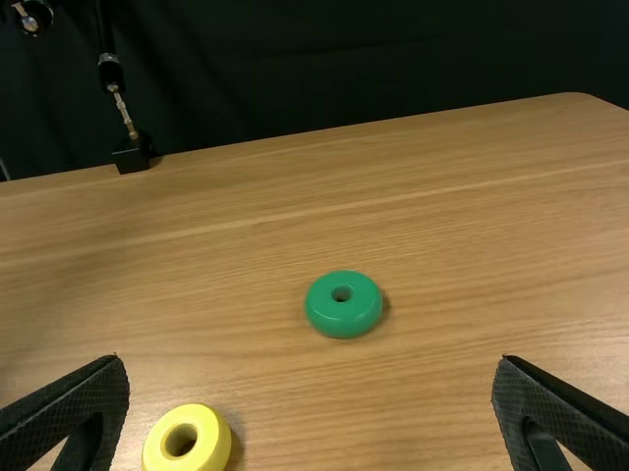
[request] Report the point-to-point distance between pixel (86, 229) and pixel (304, 224). In centimeters, please. Answer in JSON.
[reply] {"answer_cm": 26.7}
[request] How far back from the lens is pixel (391, 360)? In centimeters, please. Answer in JSON.
[reply] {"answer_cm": 25.7}
[request] Need depth of pixel (257, 35) from the camera. In centimeters, please. Answer in JSON.
[reply] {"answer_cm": 62.1}
[request] pixel (86, 229) or pixel (493, 203) nearer to camera
Answer in JSON.
[reply] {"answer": "pixel (493, 203)"}
